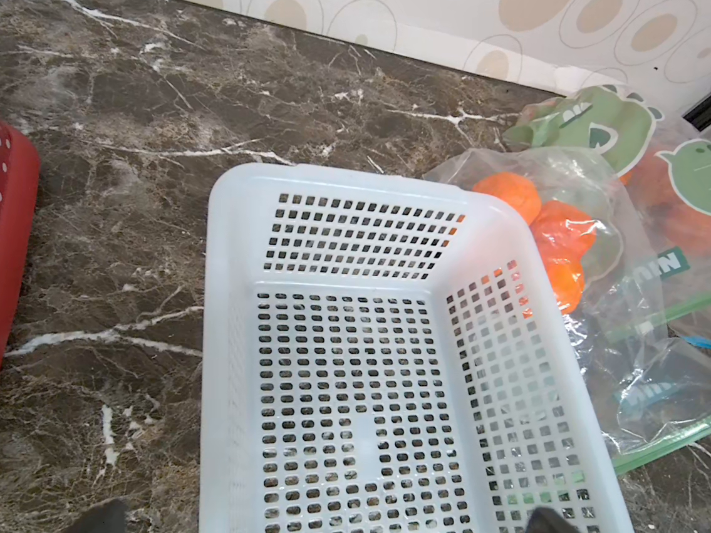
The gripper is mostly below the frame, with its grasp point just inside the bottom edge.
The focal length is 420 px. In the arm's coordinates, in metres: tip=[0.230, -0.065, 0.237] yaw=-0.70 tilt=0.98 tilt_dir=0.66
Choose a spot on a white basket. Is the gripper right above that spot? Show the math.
White basket: pixel (401, 417)
Spot straight below the gripper: (221, 527)
Error right in the image: about 0.142 m
Error up in the image: about 0.077 m
Image right, in the arm's axes = (cos(yaw), sin(yaw)) = (cos(-0.70), sin(-0.70)) = (0.765, -0.644)
Image up, in the arm's axes = (-sin(yaw), cos(yaw)) = (0.644, 0.765)
Move = error right * image right + error up * image up = 0.142 * (0.765, -0.644) + 0.077 * (0.644, 0.765) = (0.158, -0.033) m
New position = tip + move = (0.230, -0.065) + (0.158, -0.033) = (0.388, -0.098) m
Length of the move = sqrt(0.158^2 + (-0.033)^2) = 0.161 m
Lined up (within 0.02 m)? 0.161 >= 0.02, so no
